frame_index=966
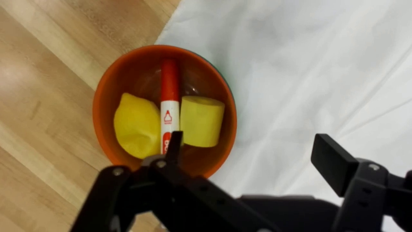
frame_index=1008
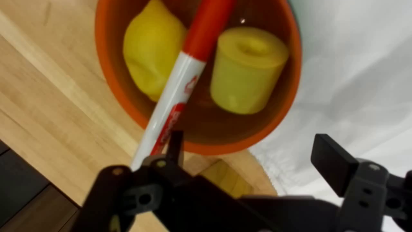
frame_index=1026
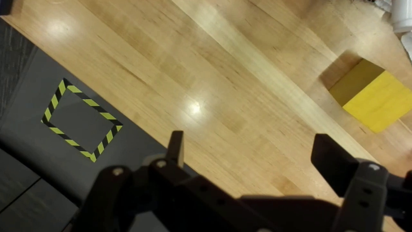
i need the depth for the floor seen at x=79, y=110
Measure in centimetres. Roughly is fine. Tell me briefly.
The floor seen at x=79, y=110 sits about 170 cm away.
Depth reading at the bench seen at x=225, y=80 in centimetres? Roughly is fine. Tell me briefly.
It's roughly 31 cm from the lens.
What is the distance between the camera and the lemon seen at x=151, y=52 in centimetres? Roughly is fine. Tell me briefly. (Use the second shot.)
The depth is 14 cm.
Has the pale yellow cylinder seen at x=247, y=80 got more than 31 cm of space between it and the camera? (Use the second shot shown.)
No.
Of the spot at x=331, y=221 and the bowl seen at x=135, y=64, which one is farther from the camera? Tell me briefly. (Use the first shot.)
It's the bowl seen at x=135, y=64.
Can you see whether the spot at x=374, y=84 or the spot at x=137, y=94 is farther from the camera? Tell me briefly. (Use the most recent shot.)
My answer is the spot at x=137, y=94.
